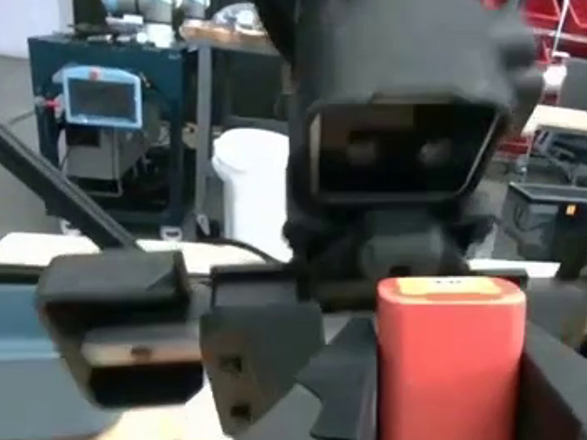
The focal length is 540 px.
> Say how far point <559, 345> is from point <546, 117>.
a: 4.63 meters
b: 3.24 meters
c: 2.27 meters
b
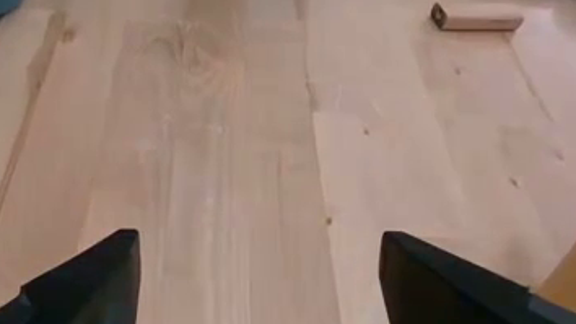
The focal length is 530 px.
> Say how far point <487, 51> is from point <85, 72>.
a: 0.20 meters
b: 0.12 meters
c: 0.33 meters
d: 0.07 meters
c
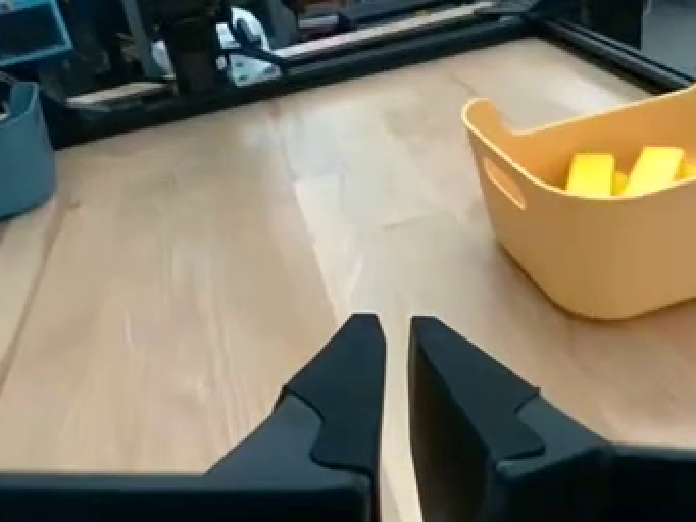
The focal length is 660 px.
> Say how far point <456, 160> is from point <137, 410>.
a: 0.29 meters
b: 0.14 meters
a
